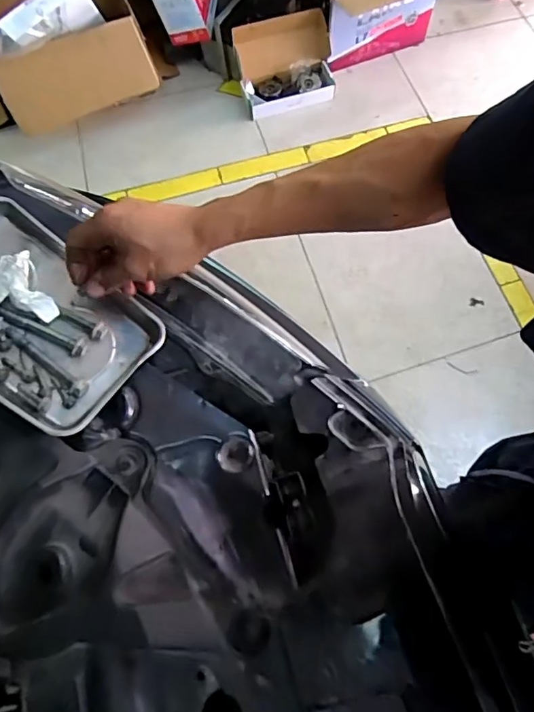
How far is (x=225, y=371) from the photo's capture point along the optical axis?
58.3cm

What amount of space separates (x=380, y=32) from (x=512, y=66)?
552 millimetres

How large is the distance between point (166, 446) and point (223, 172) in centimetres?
125.3

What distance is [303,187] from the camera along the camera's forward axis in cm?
41.0

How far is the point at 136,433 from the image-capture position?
0.52 m

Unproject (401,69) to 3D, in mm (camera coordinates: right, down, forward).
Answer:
(514, -1091, 1774)

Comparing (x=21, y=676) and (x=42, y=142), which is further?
(x=42, y=142)

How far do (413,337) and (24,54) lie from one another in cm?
136.2

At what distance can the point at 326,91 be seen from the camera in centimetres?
168.3

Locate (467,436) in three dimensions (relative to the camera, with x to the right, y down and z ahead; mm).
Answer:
(519, 197, 1357)

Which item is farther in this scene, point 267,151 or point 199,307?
point 267,151

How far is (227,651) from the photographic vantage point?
1.552 ft

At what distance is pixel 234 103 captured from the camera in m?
1.72

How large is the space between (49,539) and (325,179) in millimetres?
368

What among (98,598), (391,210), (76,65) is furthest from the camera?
(76,65)

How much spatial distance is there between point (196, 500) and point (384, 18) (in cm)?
176.5

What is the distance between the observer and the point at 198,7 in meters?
1.51

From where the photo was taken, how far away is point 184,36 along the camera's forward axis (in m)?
1.62

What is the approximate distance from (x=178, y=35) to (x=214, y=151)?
0.41 meters

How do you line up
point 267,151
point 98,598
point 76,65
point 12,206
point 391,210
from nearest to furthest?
point 391,210 < point 98,598 < point 12,206 < point 76,65 < point 267,151

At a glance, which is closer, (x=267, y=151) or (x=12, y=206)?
(x=12, y=206)

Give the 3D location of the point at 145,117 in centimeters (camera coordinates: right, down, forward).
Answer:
(-39.8, -78.2, 161.2)

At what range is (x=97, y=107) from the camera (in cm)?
156.6
